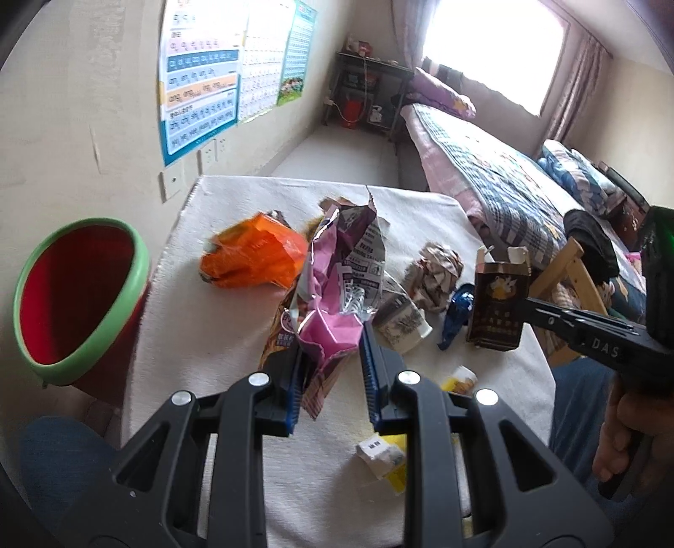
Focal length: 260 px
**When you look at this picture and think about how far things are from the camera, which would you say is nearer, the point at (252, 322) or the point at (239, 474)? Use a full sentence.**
Between the point at (252, 322) and the point at (239, 474), the one more in the foreground is the point at (239, 474).

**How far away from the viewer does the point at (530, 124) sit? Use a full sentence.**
Seen from the camera, the point at (530, 124) lies at a depth of 192.6 centimetres.

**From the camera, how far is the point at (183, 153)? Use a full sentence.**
The range from the camera to the point at (183, 153) is 58.3 centimetres.

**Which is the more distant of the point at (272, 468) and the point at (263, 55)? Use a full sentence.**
Between the point at (272, 468) and the point at (263, 55), the object deeper in the scene is the point at (263, 55).

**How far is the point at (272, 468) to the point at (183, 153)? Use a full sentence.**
The distance of the point at (272, 468) from the point at (183, 153) is about 73.8 centimetres.

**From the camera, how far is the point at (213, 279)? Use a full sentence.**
Along the camera's viewing axis, the point at (213, 279) is 25.5 centimetres out.

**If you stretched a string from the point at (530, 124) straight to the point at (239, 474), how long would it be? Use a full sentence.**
The distance of the point at (530, 124) from the point at (239, 474) is about 327.6 centimetres.

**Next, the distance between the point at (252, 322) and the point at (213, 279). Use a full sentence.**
distance from the point at (252, 322) to the point at (213, 279) is roughly 6.3 centimetres

